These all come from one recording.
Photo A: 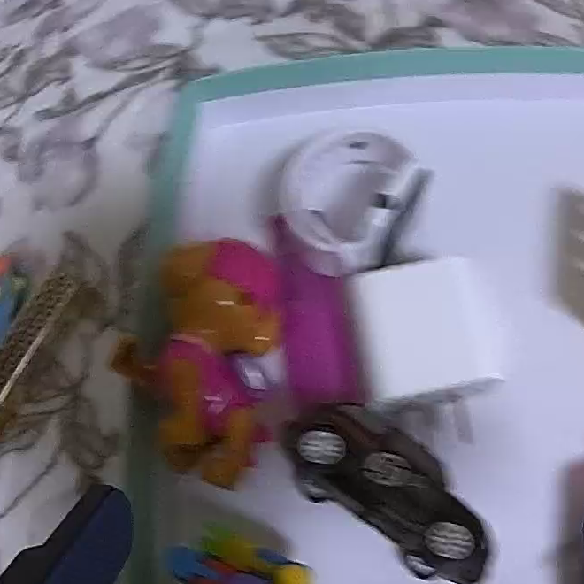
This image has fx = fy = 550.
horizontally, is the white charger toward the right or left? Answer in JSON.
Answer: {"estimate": "right"}
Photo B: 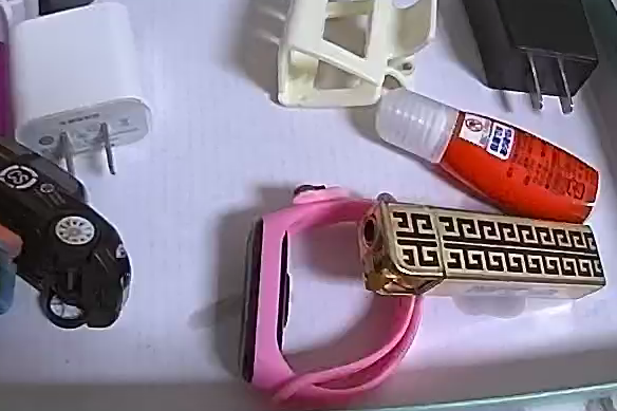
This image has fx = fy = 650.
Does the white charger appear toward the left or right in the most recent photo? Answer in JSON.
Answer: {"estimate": "left"}
